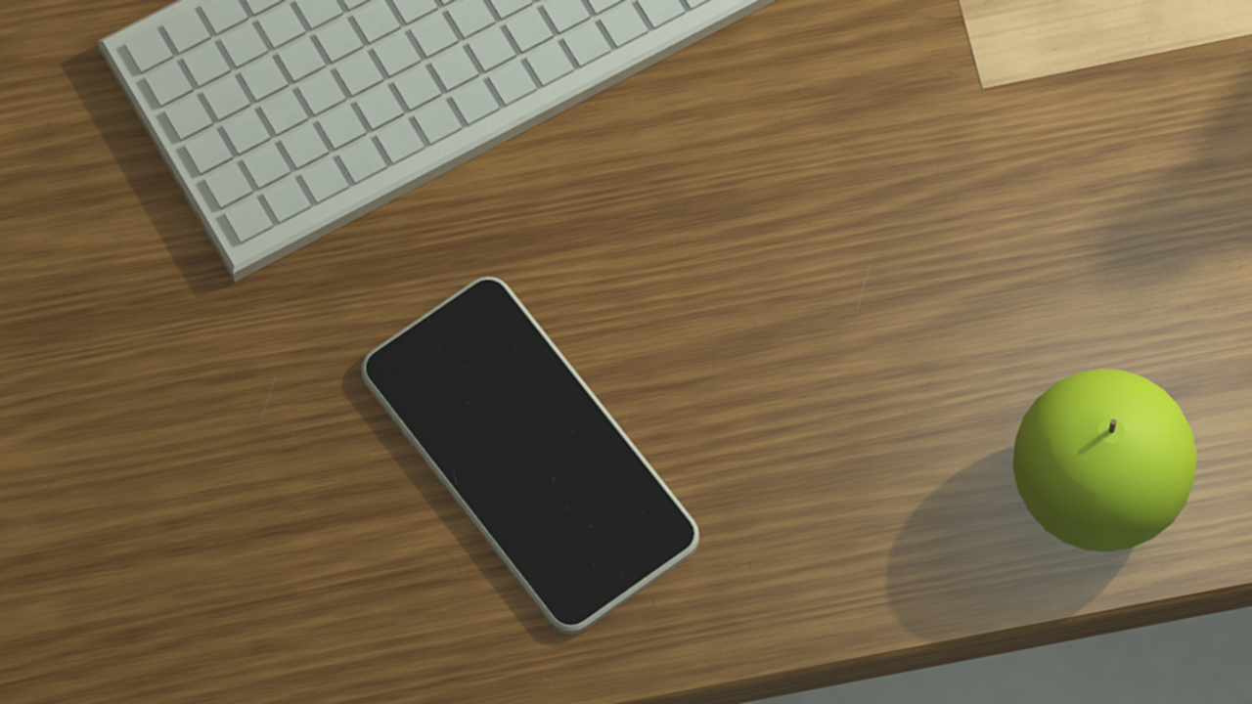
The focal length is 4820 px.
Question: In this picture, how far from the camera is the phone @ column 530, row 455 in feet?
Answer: 7 ft.

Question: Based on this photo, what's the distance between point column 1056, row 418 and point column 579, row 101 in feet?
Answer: 1 ft.

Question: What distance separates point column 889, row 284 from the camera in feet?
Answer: 7 ft.

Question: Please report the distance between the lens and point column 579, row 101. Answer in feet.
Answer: 7 ft.

